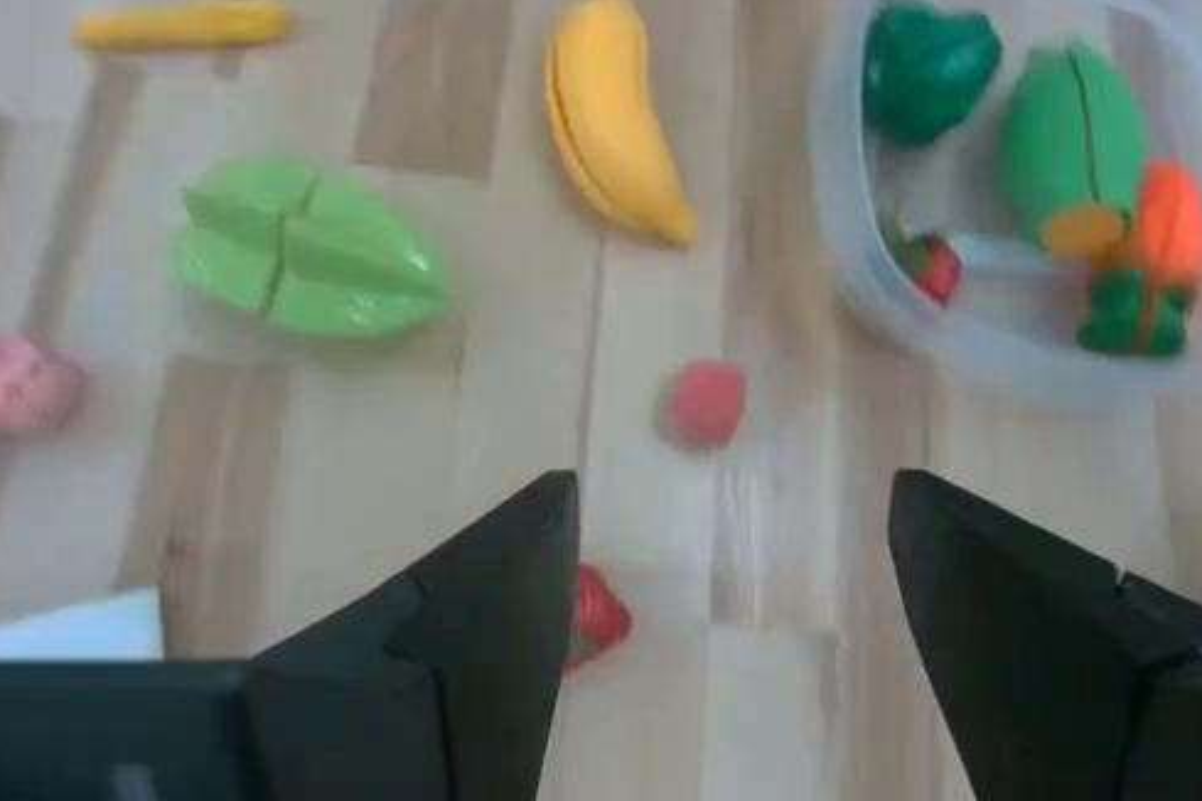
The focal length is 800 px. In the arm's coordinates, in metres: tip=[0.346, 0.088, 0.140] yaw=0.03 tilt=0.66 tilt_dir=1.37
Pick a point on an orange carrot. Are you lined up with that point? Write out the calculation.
Orange carrot: at (1171, 229)
Where the gripper would land if lowered vertically: (609, 554)
Offset right in the picture ~ 0.192 m
Offset up in the picture ~ 0.112 m
Picture right, in the arm's axes = (cos(yaw), sin(yaw)) = (cos(0.03), sin(0.03)) = (1.000, 0.030)
Picture up, in the arm's axes = (-sin(yaw), cos(yaw)) = (-0.030, 1.000)
Move = offset right * picture right + offset up * picture up = 0.192 * (1.000, 0.030) + 0.112 * (-0.030, 1.000) = (0.189, 0.118) m
Target = tip + move = (0.346, 0.088) + (0.189, 0.118) = (0.535, 0.206) m
Distance to move = sqrt(0.189**2 + 0.118**2) = 0.223 m
Lined up (within 0.02 m)? 0.223 >= 0.02, so no
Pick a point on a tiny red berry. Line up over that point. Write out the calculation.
Tiny red berry: at (932, 269)
Where the gripper would land if lowered vertically: (609, 554)
Offset right in the picture ~ 0.102 m
Offset up in the picture ~ 0.093 m
Picture right, in the arm's axes = (cos(yaw), sin(yaw)) = (cos(0.03), sin(0.03)) = (1.000, 0.030)
Picture up, in the arm's axes = (-sin(yaw), cos(yaw)) = (-0.030, 1.000)
Move = offset right * picture right + offset up * picture up = 0.102 * (1.000, 0.030) + 0.093 * (-0.030, 1.000) = (0.099, 0.096) m
Target = tip + move = (0.346, 0.088) + (0.099, 0.096) = (0.445, 0.184) m
Distance to move = sqrt(0.099**2 + 0.096**2) = 0.138 m
Lined up to begin with (within 0.02 m)? 0.138 >= 0.02, so no
